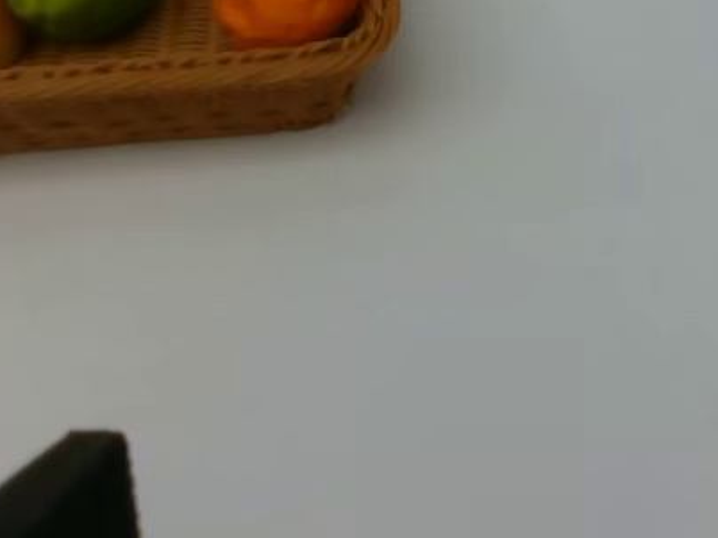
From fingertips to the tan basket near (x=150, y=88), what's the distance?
0.404 metres
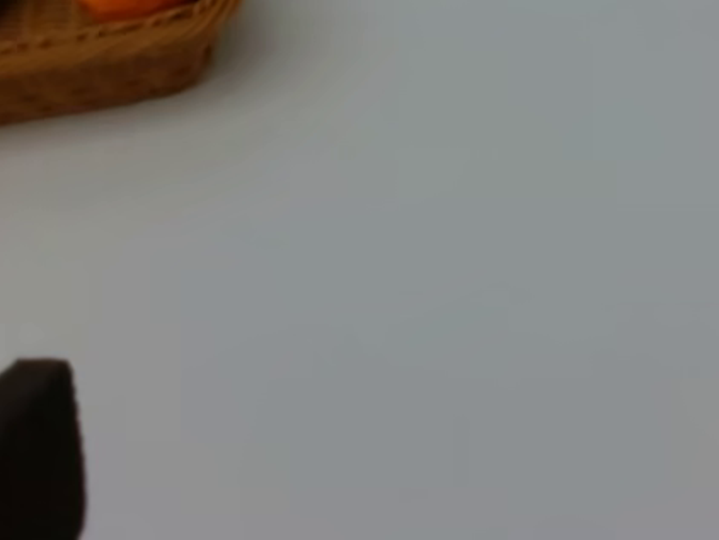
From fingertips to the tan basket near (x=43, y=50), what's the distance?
0.408 metres
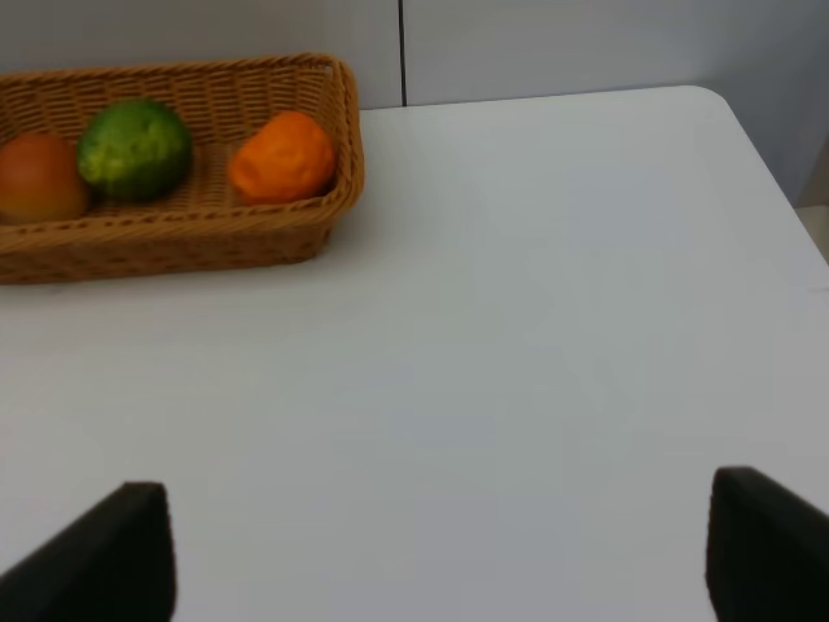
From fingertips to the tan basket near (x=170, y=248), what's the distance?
0.437 metres
